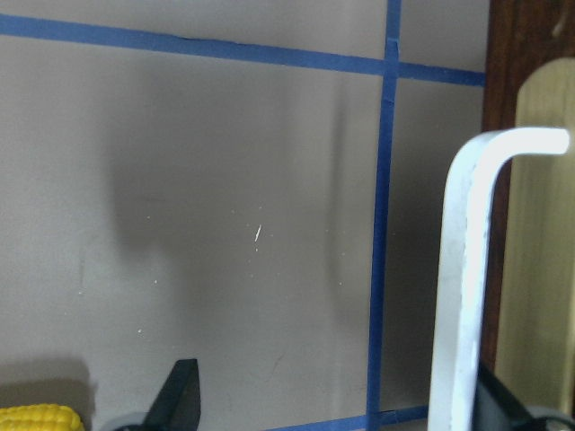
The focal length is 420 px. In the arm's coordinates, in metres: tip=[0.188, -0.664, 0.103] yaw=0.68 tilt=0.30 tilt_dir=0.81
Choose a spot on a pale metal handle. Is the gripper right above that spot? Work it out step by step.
Pale metal handle: at (459, 270)
Going straight down, the gripper lands at: (261, 298)
Offset right in the image ≈ 0.032 m
Offset up in the image ≈ 0.042 m
Image right, in the arm's axes = (cos(yaw), sin(yaw)) = (cos(0.68), sin(0.68)) = (0.778, 0.629)
Image up, in the arm's axes = (-sin(yaw), cos(yaw)) = (-0.629, 0.778)
Move = offset right * image right + offset up * image up = 0.032 * (0.778, 0.629) + 0.042 * (-0.629, 0.778) = (-0.002, 0.053) m
Target = tip + move = (0.188, -0.664) + (-0.002, 0.053) = (0.186, -0.611) m
Distance to move = sqrt((-0.002)^2 + 0.053^2) = 0.053 m
Lined up (within 0.02 m)? 0.053 >= 0.02, so no
